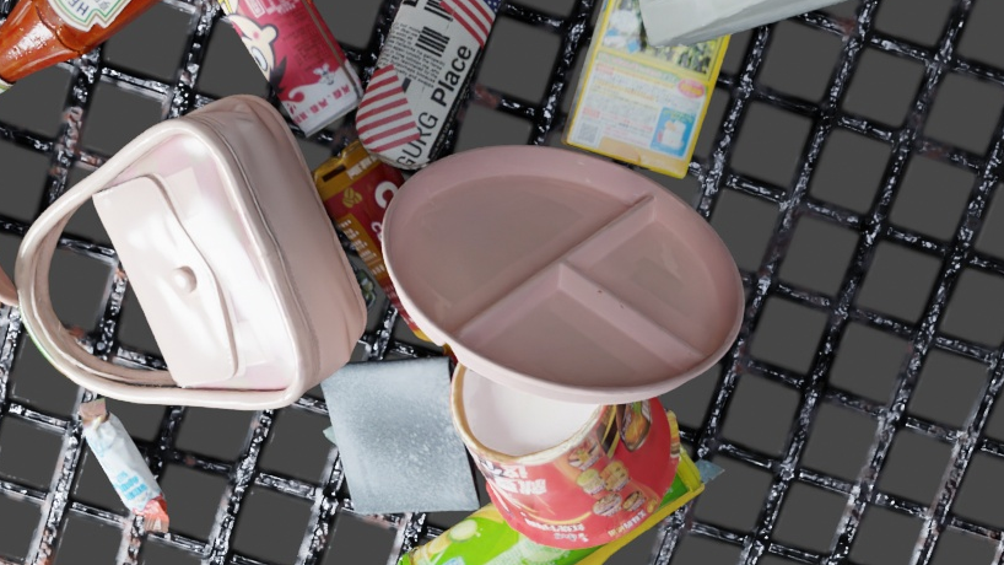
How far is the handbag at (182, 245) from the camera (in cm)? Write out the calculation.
Endpoints: (15, 278), (357, 278)
Real size ≈ 22.8 cm
Apparent size = 357 − 15 = 342 px
Focal length ≈ 1130 px
Depth = focal length × real size ÷ apparent size = 1130 × 22.8 ÷ 342 = 75.3 cm
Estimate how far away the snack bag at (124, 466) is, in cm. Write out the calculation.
Endpoints: (85, 402), (164, 532)
Real size ≈ 10.8 cm
Apparent size = √((164 − 85)² + (532 − 402)²) = 152 px
Depth = focal length × real size ÷ apparent size = 1130 × 10.8 ÷ 152 = 80.3 cm
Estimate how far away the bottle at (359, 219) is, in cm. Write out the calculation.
Endpoints: (313, 176), (428, 339)
Real size ≈ 13.7 cm
Apparent size = √((428 − 313)² + (339 − 176)²) = 199 px
Depth = focal length × real size ÷ apparent size = 1130 × 13.7 ÷ 199 = 77.8 cm
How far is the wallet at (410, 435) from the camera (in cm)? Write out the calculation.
Endpoints: (321, 383), (479, 506)
Real size ≈ 14.0 cm
Apparent size = √((479 − 321)² + (506 − 383)²) = 200 px
Depth = focal length × real size ÷ apparent size = 1130 × 14.0 ÷ 200 = 79.1 cm
